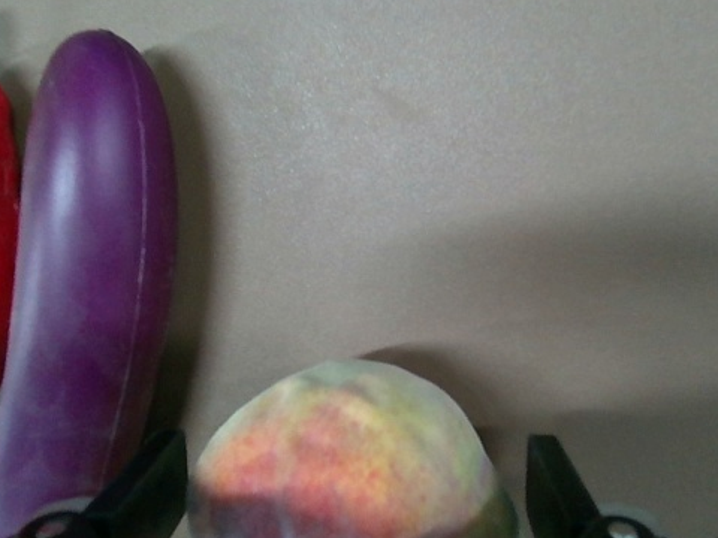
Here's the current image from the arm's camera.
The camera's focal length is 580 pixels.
### Viewing this photo upside down, on which side of the peach near 352,467 does the purple eggplant near 99,181 appear: left or right?
right

### Which side of the peach near 352,467 is the inner side, facing the purple eggplant near 99,181, in the image, right or left?
left

### If the photo is rotated 90 degrees clockwise, which ends up farther right: the purple eggplant near 99,181 or the peach near 352,467?
the purple eggplant

